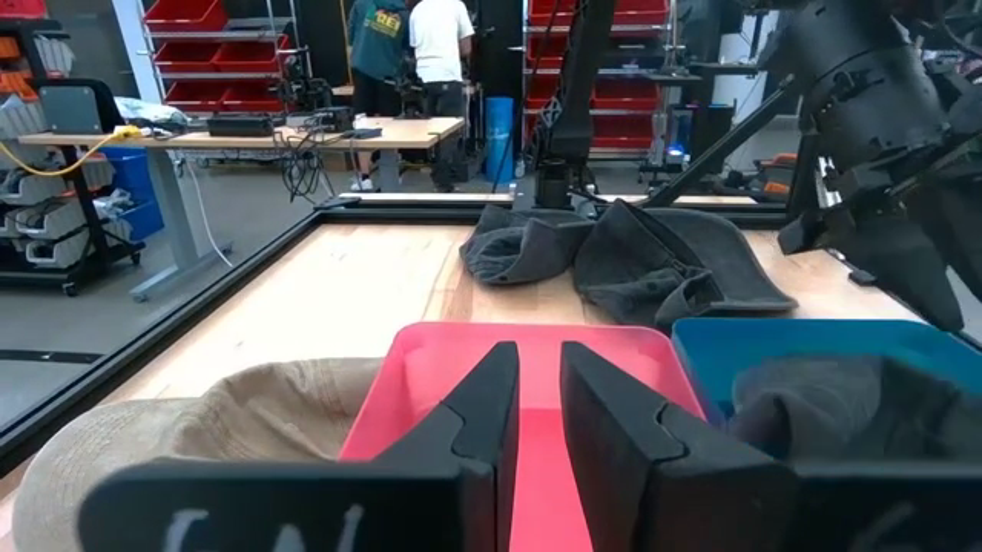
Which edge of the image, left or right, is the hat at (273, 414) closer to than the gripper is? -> left
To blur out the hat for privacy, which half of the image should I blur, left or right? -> left
